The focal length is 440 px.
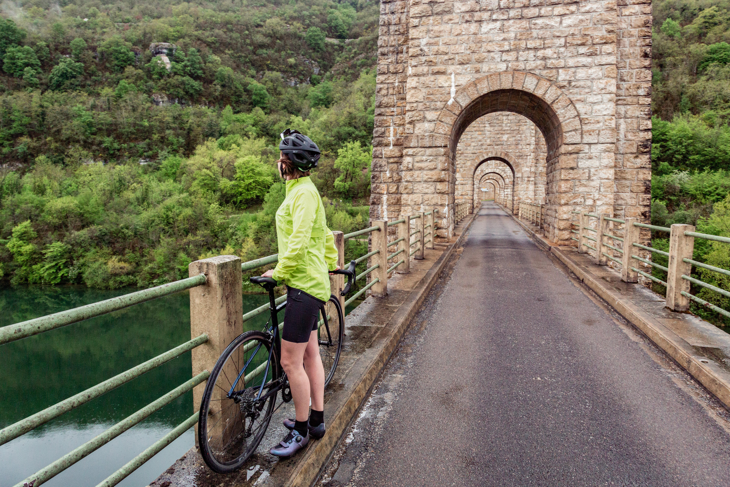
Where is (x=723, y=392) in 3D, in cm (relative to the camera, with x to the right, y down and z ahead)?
(264, 110, 321)

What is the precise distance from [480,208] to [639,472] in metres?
39.7

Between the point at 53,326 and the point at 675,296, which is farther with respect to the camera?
the point at 675,296

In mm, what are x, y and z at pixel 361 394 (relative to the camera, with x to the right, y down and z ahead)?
(-28, 1132, 3271)

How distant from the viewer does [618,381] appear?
145 inches

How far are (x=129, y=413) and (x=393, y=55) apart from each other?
1840cm

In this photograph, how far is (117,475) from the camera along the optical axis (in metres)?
1.68

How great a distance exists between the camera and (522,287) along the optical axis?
24.4 feet

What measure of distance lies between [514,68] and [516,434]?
35.1 feet

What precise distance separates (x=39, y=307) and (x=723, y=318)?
44576mm

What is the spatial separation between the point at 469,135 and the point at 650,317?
27327 mm

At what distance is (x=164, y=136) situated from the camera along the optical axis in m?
79.2

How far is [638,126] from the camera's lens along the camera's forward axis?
11.1 metres

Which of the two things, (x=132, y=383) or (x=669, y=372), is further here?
(x=132, y=383)

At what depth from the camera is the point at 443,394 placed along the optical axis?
11.3ft

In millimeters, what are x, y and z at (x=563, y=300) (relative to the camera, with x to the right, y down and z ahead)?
(2959, 847, 6508)

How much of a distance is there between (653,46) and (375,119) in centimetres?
5254

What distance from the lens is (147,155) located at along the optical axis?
75562 millimetres

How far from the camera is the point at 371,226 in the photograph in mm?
6406

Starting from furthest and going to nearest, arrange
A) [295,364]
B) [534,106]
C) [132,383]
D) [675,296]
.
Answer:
[132,383] > [534,106] > [675,296] > [295,364]

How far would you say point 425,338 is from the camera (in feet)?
15.9

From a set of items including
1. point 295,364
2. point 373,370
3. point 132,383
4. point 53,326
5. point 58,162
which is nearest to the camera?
point 53,326
